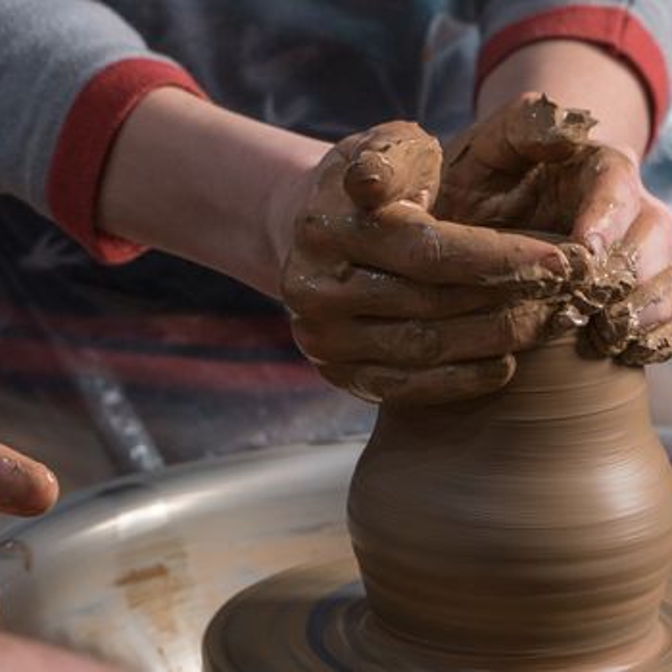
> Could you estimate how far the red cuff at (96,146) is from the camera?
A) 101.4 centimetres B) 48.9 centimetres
A
